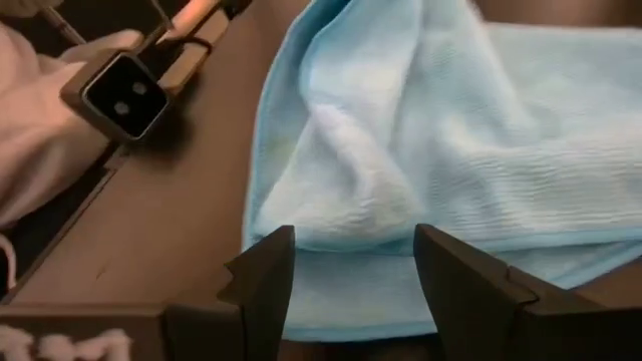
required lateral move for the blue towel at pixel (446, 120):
Right
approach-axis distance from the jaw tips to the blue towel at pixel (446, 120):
5.1 cm
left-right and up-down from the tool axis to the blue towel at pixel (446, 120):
Right 4.5 cm, up 3.0 cm
